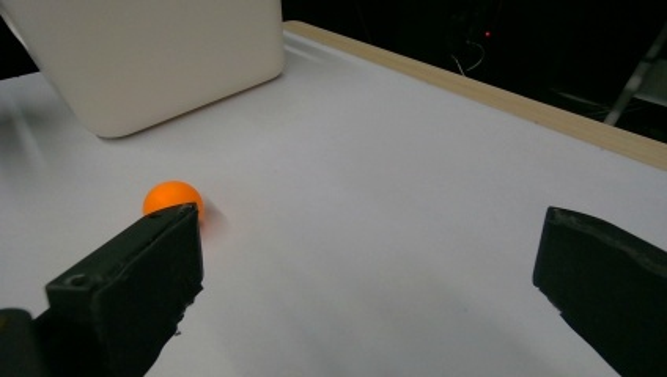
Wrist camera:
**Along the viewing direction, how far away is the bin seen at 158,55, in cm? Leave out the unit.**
32.6

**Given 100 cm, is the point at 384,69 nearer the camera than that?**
Yes.

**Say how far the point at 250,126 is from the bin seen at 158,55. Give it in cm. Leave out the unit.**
10.8

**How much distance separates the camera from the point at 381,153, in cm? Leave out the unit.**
32.6

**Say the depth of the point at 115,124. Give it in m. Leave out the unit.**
0.333

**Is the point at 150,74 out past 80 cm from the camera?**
No.

